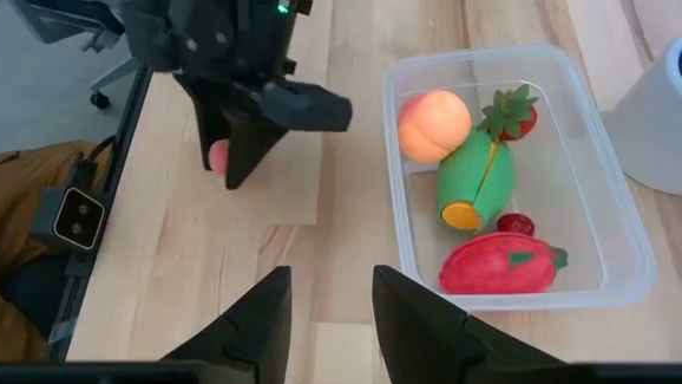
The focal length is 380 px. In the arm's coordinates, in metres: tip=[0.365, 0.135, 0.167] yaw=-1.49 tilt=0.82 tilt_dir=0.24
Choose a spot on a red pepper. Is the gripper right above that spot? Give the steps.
Red pepper: at (505, 261)
Going straight down, the gripper lands at: (362, 351)
Offset right in the image ≈ 0.091 m
Offset up in the image ≈ 0.045 m
Image right, in the arm's axes = (cos(yaw), sin(yaw)) = (cos(-1.49), sin(-1.49)) = (0.081, -0.997)
Image up, in the arm's axes = (-sin(yaw), cos(yaw)) = (0.997, 0.081)
Move = offset right × image right + offset up × image up = 0.091 × (0.081, -0.997) + 0.045 × (0.997, 0.081) = (0.052, -0.087) m
New position = tip + move = (0.365, 0.135) + (0.052, -0.087) = (0.417, 0.048) m
Distance to move = √(0.052² + (-0.087)²) = 0.101 m
Lined up (within 0.02 m)? 0.101 ≥ 0.02, so no
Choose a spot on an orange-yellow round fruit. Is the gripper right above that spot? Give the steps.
Orange-yellow round fruit: at (434, 117)
Going straight down, the gripper lands at: (362, 351)
Offset right in the image ≈ 0.059 m
Offset up in the image ≈ 0.139 m
Image right, in the arm's axes = (cos(yaw), sin(yaw)) = (cos(-1.49), sin(-1.49)) = (0.081, -0.997)
Image up, in the arm's axes = (-sin(yaw), cos(yaw)) = (0.997, 0.081)
Move = offset right × image right + offset up × image up = 0.059 × (0.081, -0.997) + 0.139 × (0.997, 0.081) = (0.143, -0.048) m
New position = tip + move = (0.365, 0.135) + (0.143, -0.048) = (0.508, 0.087) m
Distance to move = √(0.143² + (-0.048)²) = 0.151 m
Lined up (within 0.02 m)? 0.151 ≥ 0.02, so no
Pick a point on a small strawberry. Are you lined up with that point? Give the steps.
Small strawberry: at (510, 119)
Going straight down, the gripper lands at: (362, 351)
Offset right in the image ≈ 0.114 m
Offset up in the image ≈ 0.146 m
Image right, in the arm's axes = (cos(yaw), sin(yaw)) = (cos(-1.49), sin(-1.49)) = (0.081, -0.997)
Image up, in the arm's axes = (-sin(yaw), cos(yaw)) = (0.997, 0.081)
Move = offset right × image right + offset up × image up = 0.114 × (0.081, -0.997) + 0.146 × (0.997, 0.081) = (0.155, -0.102) m
New position = tip + move = (0.365, 0.135) + (0.155, -0.102) = (0.520, 0.033) m
Distance to move = √(0.155² + (-0.102)²) = 0.186 m
Lined up (within 0.02 m)? 0.186 ≥ 0.02, so no
